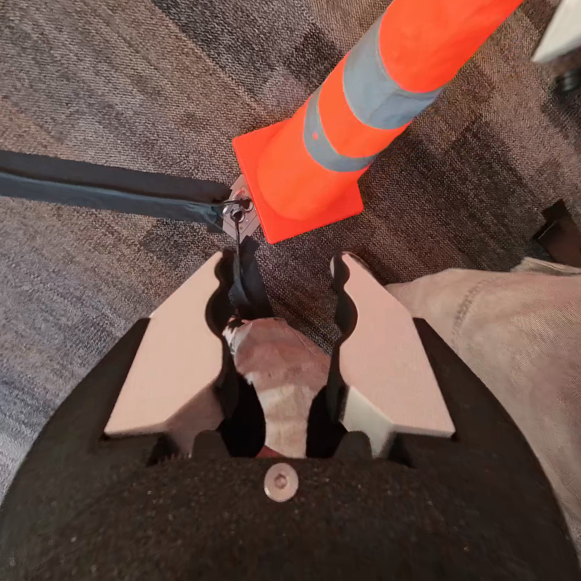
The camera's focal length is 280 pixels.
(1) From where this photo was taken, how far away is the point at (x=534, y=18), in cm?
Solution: 78.6
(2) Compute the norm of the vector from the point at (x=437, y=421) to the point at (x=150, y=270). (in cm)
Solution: 85.4
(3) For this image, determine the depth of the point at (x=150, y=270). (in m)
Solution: 0.796
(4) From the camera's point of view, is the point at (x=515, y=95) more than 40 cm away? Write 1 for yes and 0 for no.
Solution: 1
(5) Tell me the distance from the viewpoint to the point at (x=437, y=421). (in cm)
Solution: 6.5
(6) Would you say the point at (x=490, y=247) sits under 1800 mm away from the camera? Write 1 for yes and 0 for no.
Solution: 1
